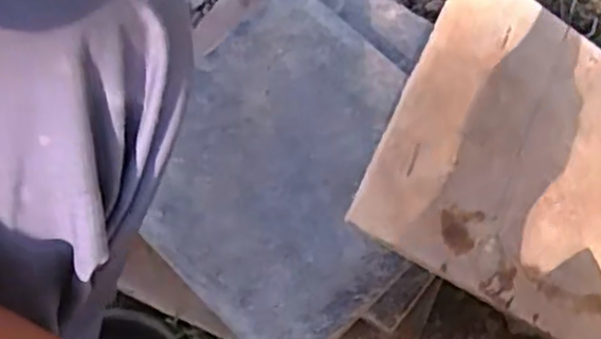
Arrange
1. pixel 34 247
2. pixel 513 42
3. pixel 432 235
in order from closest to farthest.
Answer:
1. pixel 34 247
2. pixel 432 235
3. pixel 513 42

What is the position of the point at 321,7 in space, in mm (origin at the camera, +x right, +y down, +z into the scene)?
(19, -143, 638)

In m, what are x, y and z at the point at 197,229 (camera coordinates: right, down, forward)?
(-0.079, 0.046, 0.551)

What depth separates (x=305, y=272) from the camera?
1.745 ft

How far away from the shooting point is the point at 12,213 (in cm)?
25.2

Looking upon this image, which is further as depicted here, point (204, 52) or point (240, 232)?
point (204, 52)

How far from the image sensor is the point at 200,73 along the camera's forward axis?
0.609m

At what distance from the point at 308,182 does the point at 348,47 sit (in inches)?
5.02

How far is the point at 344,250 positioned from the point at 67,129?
1.064ft

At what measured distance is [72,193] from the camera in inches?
9.88

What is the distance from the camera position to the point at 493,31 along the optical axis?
560mm

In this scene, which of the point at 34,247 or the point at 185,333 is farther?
the point at 185,333

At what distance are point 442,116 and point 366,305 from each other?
154mm

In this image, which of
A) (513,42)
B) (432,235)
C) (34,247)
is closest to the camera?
(34,247)

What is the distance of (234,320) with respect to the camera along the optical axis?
0.524 m

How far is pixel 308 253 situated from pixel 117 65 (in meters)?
0.316

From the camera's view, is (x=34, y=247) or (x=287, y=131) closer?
(x=34, y=247)

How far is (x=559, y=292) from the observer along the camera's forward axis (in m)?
0.538

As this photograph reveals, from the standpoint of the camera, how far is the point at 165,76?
275 mm

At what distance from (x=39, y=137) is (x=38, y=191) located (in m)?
0.021

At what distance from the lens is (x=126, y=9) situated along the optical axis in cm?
24.1

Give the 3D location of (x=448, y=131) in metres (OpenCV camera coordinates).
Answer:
(0.112, -0.028, 0.533)

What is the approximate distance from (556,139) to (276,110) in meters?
0.227
